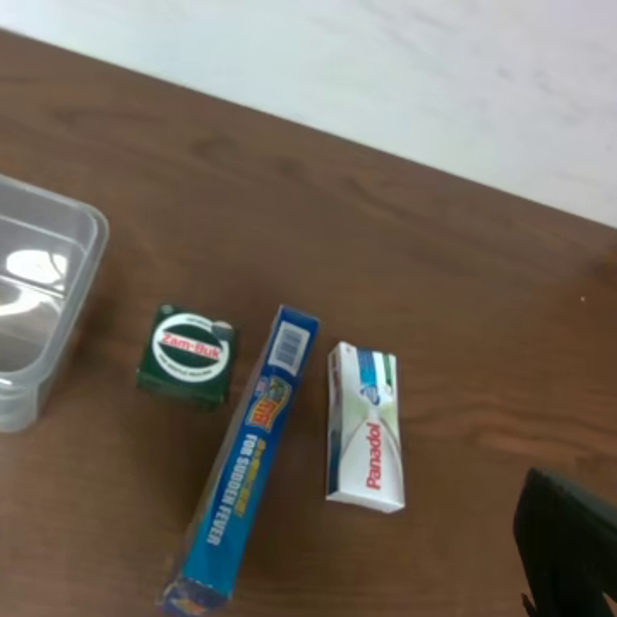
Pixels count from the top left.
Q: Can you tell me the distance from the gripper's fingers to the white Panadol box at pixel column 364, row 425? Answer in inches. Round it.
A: roughly 13 inches
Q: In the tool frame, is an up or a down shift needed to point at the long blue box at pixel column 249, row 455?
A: down
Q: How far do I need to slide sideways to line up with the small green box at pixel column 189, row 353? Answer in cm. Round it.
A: 4 centimeters left
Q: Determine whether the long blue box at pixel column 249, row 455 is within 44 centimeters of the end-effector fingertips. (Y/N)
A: Y
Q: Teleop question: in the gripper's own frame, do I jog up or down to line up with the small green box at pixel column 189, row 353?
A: down
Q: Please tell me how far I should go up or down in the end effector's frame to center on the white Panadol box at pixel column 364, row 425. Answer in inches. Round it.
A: 7 inches down
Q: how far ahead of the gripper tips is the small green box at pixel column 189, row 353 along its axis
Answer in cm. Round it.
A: roughly 27 centimeters
